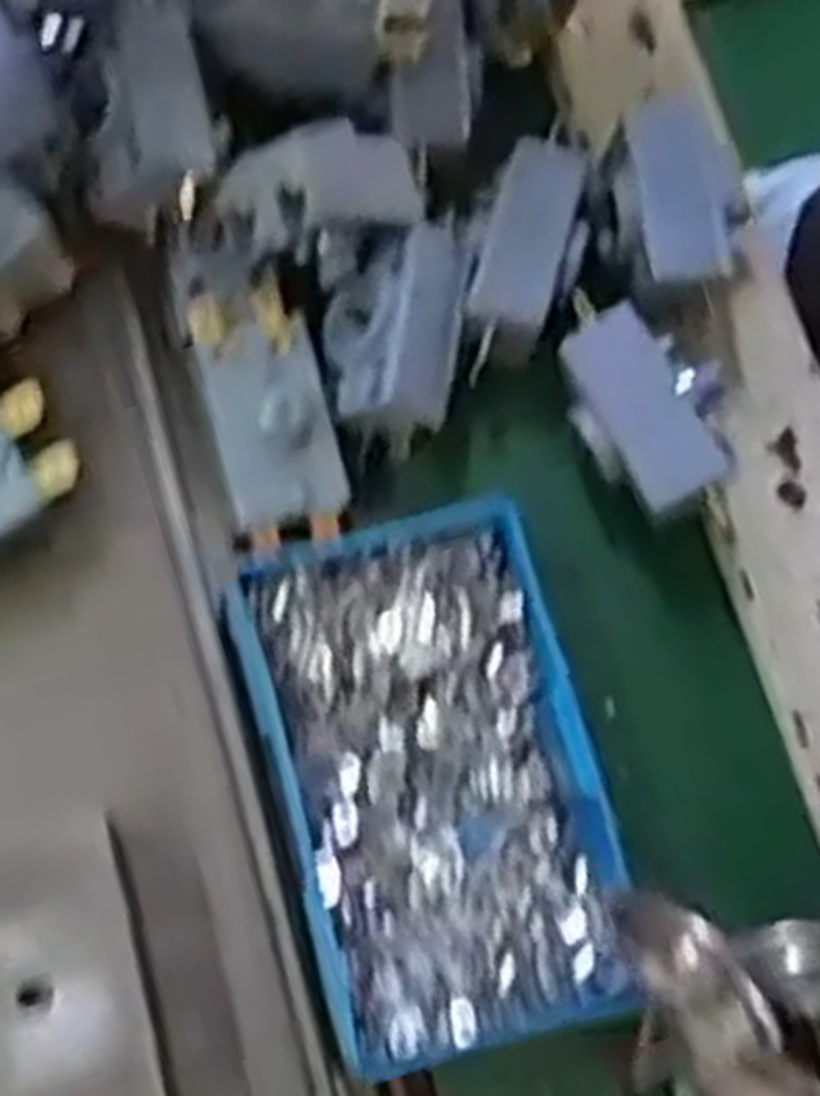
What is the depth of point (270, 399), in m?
0.346
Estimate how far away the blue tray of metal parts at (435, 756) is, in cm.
33.5
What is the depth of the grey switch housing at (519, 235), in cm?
36.8
